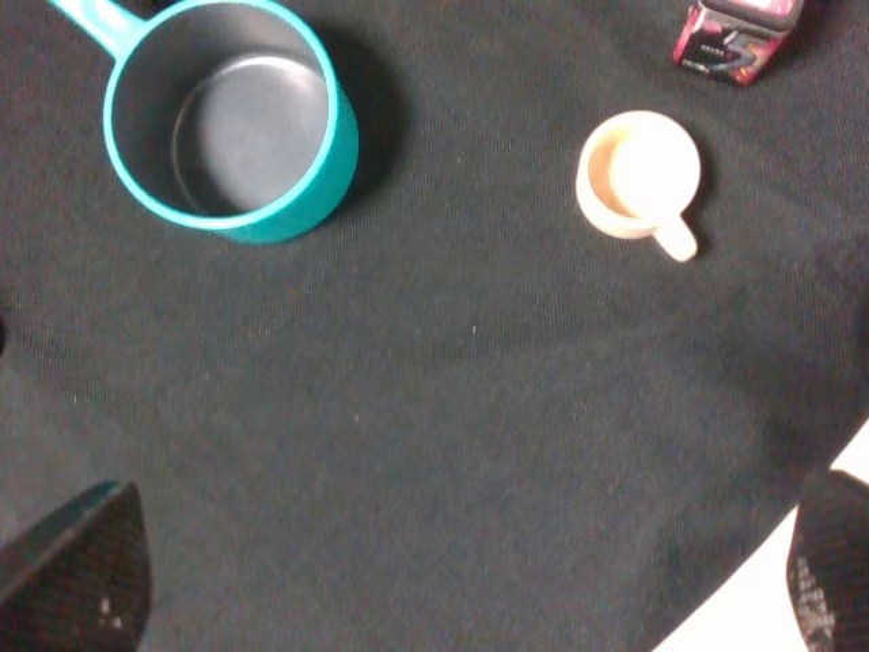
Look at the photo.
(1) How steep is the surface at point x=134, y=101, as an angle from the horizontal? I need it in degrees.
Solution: 80
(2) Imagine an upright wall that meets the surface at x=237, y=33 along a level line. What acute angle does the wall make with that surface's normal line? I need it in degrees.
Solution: 85
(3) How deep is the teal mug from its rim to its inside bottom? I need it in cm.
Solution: 5.8
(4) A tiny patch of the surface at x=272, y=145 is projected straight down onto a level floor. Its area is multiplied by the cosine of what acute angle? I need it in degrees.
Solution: 3
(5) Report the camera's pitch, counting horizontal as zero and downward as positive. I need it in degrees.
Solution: 83
